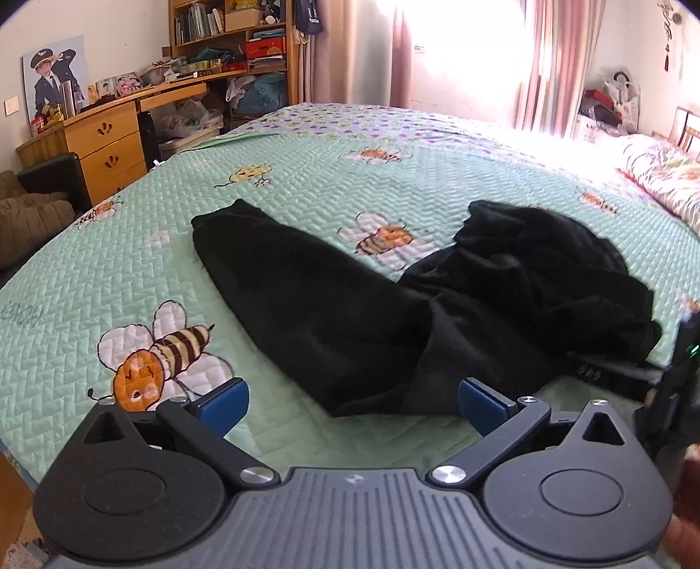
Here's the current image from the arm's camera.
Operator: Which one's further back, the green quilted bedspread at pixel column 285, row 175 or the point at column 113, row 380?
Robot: The green quilted bedspread at pixel column 285, row 175.
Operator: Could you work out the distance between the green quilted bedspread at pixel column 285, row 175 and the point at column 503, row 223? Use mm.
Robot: 424 mm.
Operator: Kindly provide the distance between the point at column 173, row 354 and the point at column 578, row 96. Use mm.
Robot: 2647 mm.
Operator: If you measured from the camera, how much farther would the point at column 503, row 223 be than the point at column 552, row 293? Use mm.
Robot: 59 mm.
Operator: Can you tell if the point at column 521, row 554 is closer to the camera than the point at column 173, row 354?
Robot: Yes.
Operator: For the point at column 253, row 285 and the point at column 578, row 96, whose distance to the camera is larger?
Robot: The point at column 578, row 96.
